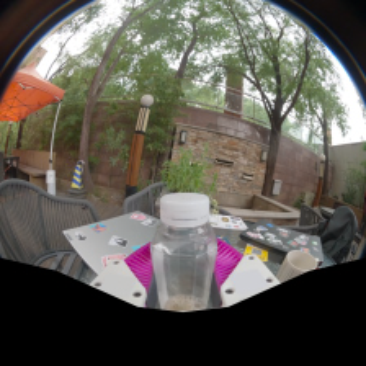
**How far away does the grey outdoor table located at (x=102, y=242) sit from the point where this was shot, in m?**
0.275 m

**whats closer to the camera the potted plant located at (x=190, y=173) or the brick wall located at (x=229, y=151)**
The potted plant

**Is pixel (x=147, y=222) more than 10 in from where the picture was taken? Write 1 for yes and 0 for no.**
1

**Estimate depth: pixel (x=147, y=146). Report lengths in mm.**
2666 mm

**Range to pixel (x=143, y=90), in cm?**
241.4 cm

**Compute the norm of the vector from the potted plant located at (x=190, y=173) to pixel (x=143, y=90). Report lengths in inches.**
110.2 in

